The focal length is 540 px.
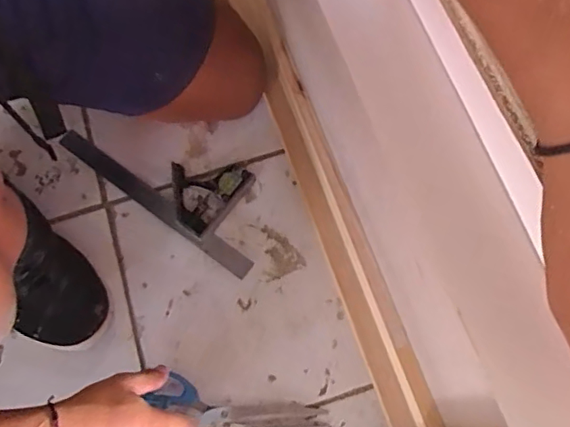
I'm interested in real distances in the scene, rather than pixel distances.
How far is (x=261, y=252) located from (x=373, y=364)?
18.1cm

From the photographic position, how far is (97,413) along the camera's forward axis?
45.7cm

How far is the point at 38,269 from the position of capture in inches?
23.41

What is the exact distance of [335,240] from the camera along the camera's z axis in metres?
0.646

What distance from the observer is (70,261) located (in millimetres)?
612

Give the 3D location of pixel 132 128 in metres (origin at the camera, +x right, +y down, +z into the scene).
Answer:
(-0.199, -0.111, 0.707)

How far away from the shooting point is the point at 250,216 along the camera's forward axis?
2.162 feet

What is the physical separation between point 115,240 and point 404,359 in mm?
360

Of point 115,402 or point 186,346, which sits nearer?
point 115,402

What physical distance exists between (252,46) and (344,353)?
0.374m

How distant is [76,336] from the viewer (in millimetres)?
582

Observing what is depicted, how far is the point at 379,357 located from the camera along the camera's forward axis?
0.586 m

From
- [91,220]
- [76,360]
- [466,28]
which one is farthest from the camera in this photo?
[91,220]

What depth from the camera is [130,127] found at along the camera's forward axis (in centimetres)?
70.8

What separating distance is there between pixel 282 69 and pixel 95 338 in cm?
38.3

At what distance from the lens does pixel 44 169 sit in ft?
2.277

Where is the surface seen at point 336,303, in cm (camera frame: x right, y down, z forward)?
(5.9, 10.3, 62.3)

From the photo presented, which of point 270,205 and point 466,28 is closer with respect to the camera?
point 466,28

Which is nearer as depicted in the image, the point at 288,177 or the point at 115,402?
the point at 115,402

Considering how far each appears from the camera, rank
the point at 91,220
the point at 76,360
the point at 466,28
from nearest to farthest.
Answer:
1. the point at 466,28
2. the point at 76,360
3. the point at 91,220

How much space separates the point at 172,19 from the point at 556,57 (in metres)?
0.453

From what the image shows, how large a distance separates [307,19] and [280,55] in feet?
0.340

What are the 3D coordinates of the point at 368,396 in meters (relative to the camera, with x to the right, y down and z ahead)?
(0.091, 0.199, 0.588)
